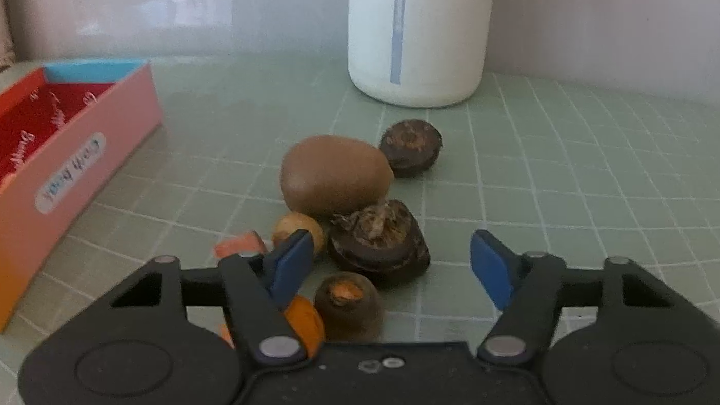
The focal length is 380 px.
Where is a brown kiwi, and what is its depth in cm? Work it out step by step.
Pixel: (336, 181)
Opposite edges: (280, 190), (385, 158)
Span in the image = sqrt((385 - 280)**2 + (190 - 158)**2) = 110 px
Actual span ~ 5.8 cm
Depth = focal length * actual span / span in the image = 380 * 5.8 / 110 = 20.0 cm
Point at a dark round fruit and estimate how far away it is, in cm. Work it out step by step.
Pixel: (411, 145)
Opposite edges: (398, 121), (426, 170)
Span in the image = sqrt((426 - 398)**2 + (170 - 121)**2) = 56 px
Actual span ~ 3.8 cm
Depth = focal length * actual span / span in the image = 380 * 3.8 / 56 = 25.8 cm
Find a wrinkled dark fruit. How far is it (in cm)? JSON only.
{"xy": [377, 239], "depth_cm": 16.7}
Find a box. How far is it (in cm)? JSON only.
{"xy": [69, 158], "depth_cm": 17.5}
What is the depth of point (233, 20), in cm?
43.0
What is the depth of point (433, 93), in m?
0.319
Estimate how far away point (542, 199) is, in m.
0.235
